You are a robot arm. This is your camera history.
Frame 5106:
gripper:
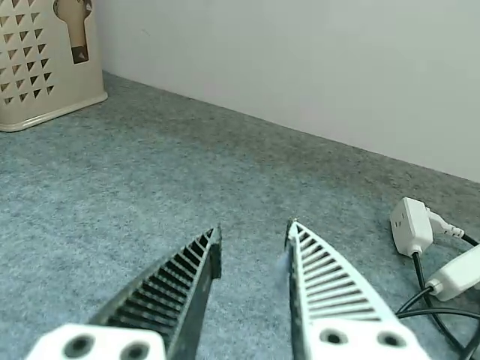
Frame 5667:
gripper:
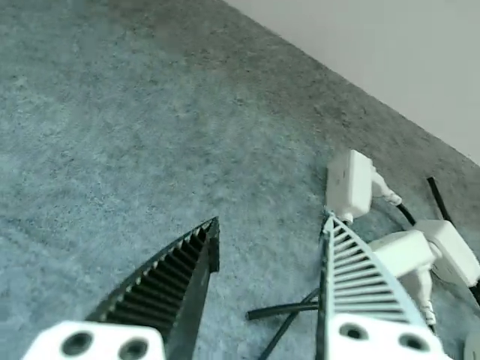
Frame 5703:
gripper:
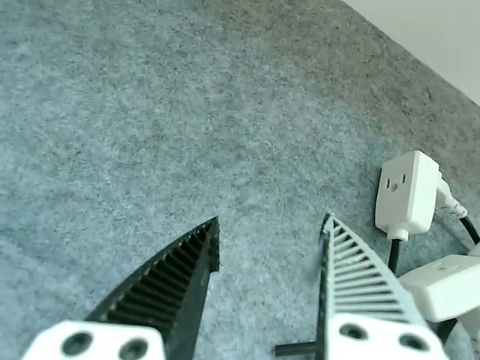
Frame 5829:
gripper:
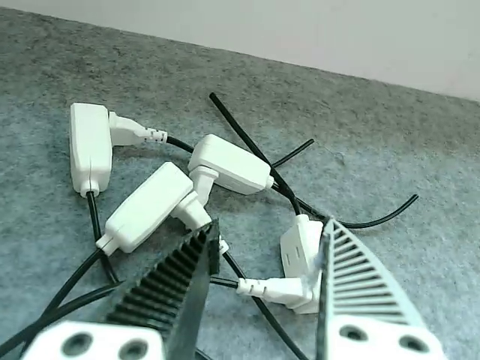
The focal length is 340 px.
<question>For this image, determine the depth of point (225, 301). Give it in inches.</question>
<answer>8.1 inches</answer>
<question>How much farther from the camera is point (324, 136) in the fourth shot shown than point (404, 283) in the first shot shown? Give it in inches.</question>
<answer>2.8 inches</answer>
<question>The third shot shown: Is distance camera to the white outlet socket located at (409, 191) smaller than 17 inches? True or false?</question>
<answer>true</answer>
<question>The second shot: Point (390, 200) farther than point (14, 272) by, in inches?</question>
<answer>4.5 inches</answer>
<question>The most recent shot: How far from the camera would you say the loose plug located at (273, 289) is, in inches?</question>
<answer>7.7 inches</answer>
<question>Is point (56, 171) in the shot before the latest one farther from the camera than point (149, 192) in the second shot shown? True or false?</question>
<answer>false</answer>
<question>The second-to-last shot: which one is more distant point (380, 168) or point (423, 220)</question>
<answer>point (380, 168)</answer>
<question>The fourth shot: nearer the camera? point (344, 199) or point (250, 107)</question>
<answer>point (344, 199)</answer>
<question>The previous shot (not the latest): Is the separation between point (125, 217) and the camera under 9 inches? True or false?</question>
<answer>true</answer>
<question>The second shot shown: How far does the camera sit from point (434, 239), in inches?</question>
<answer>10.1 inches</answer>
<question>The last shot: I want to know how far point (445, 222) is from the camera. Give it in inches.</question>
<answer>12.0 inches</answer>
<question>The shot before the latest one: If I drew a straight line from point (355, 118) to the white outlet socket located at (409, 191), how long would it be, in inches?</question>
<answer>3.1 inches</answer>
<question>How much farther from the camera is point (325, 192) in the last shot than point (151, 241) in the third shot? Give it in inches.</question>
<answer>4.7 inches</answer>
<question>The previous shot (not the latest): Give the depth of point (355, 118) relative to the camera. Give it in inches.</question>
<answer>10.3 inches</answer>
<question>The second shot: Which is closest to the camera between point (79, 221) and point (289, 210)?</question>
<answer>point (79, 221)</answer>
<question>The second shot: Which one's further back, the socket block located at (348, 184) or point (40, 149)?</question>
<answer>the socket block located at (348, 184)</answer>
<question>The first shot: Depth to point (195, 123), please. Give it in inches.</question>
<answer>18.8 inches</answer>
